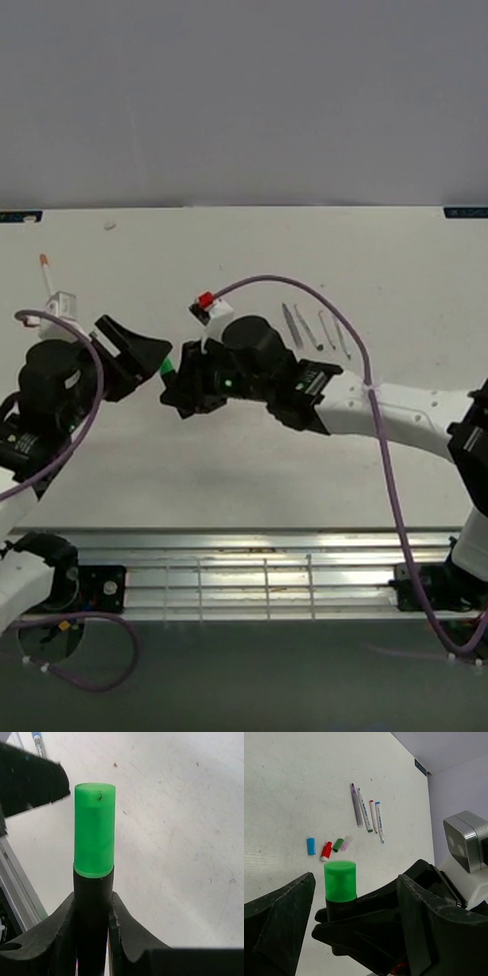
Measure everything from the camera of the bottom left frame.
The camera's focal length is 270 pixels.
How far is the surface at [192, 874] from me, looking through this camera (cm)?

26.9

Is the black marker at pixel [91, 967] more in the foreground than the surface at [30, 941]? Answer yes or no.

no

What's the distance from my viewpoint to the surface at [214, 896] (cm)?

25.4

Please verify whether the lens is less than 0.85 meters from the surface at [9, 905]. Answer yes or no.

yes

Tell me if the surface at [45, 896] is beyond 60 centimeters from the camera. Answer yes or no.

no

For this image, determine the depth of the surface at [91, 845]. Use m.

0.097

